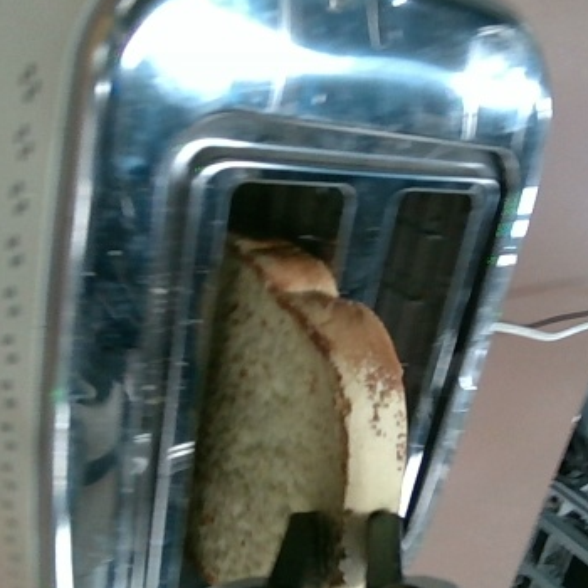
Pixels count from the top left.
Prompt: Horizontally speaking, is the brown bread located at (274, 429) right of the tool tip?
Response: No.

